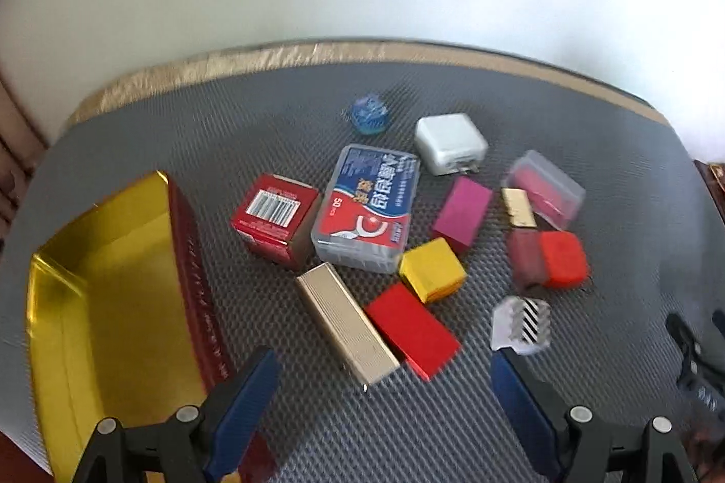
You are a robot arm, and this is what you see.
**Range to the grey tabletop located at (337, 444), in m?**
0.160

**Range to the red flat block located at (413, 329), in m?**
0.179

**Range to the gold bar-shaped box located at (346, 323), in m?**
0.177

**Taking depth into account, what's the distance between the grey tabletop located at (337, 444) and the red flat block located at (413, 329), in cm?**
8.3

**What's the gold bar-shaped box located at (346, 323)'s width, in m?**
0.024

